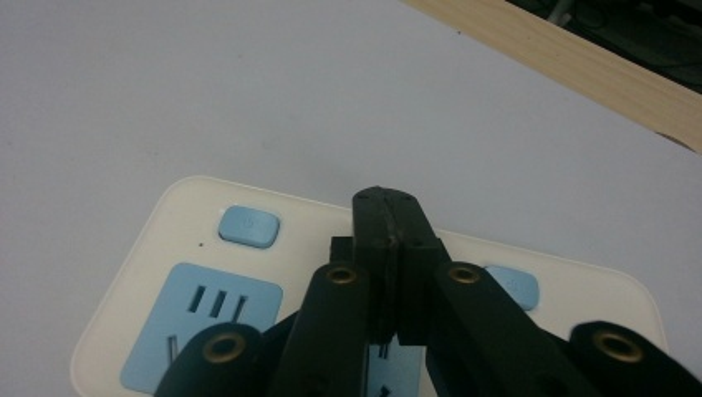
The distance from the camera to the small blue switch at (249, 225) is 0.114 m.
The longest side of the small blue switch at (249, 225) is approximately 0.018 m.
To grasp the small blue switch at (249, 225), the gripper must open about 0.011 m.
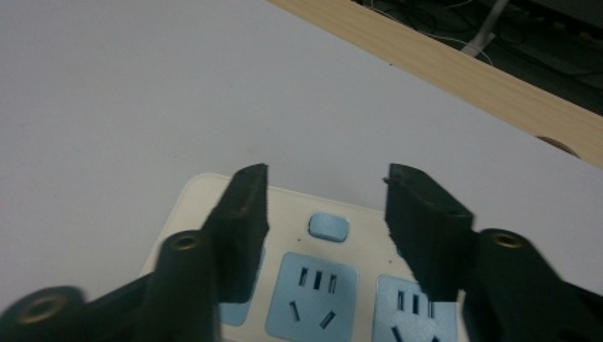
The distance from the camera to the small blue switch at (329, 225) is 0.147 m.
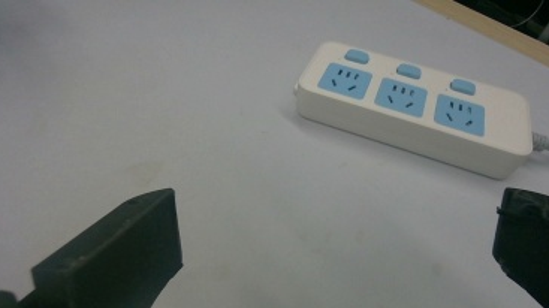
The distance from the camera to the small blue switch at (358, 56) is 0.256 m.
